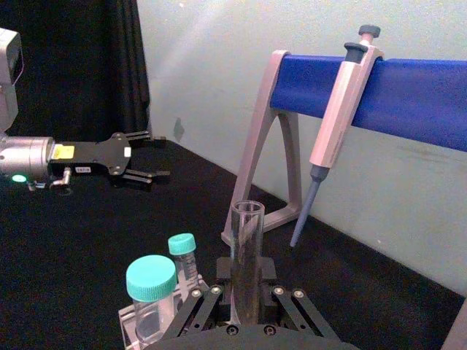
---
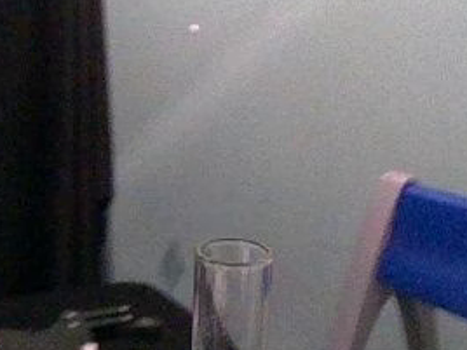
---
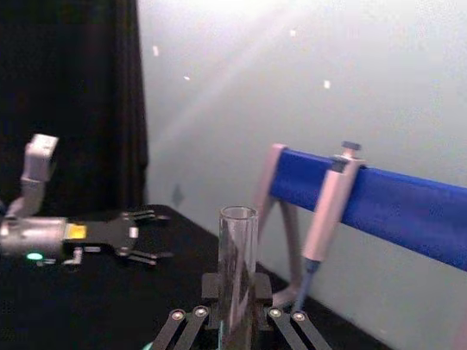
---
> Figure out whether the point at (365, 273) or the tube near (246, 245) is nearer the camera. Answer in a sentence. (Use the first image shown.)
The closer one is the tube near (246, 245).
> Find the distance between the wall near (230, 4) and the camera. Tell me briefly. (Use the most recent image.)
Somewhere near 68.9 cm.
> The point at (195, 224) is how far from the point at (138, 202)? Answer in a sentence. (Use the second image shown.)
I'd say 16.5 cm.
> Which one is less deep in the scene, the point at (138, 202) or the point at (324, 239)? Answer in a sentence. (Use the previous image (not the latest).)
The nearer one is the point at (324, 239).
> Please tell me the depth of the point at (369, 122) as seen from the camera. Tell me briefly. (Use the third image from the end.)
Looks like 27.4 cm.
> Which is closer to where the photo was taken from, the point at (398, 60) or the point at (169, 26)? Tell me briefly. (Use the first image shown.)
The point at (398, 60).
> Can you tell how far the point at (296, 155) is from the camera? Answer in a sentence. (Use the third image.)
I'd estimate 45.4 cm.
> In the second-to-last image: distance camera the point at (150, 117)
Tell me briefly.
Somewhere near 97.2 cm.
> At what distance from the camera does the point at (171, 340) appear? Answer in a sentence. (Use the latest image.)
I'd estimate 12.0 cm.
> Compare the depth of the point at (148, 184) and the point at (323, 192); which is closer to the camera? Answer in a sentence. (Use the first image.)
The nearer one is the point at (148, 184).
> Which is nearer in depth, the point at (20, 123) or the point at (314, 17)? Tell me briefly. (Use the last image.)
the point at (314, 17)
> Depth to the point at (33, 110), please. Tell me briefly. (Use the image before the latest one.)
Looks like 106.2 cm.
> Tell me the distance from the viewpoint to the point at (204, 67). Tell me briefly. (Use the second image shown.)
Looks like 84.2 cm.
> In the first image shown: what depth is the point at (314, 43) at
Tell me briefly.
Looks like 44.2 cm.
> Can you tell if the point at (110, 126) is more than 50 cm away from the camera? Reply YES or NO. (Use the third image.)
YES
